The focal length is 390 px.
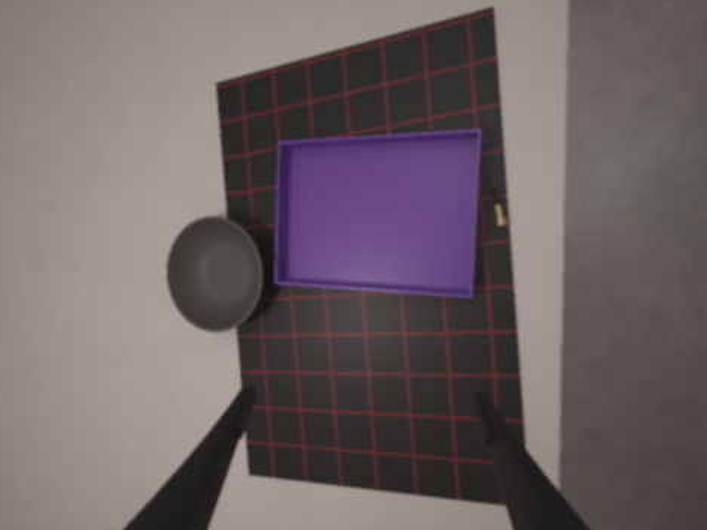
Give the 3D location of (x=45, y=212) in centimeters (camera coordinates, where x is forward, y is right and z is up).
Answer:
(53.8, -41.5, 7.1)

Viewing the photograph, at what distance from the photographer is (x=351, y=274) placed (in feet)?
1.256

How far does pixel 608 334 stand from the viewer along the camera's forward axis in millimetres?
865

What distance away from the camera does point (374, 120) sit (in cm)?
37.4

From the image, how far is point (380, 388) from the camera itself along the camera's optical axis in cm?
37.9

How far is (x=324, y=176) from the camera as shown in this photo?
39.0 cm

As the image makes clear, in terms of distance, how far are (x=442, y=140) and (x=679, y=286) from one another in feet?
2.586

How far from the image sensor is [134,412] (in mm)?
494

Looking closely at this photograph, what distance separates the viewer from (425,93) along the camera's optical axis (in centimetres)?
35.7

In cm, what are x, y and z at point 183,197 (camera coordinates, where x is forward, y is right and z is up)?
(45.8, -19.6, 7.8)

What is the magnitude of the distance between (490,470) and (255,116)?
16.38 inches

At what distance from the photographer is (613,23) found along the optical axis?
0.850 m

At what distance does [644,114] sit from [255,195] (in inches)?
34.42
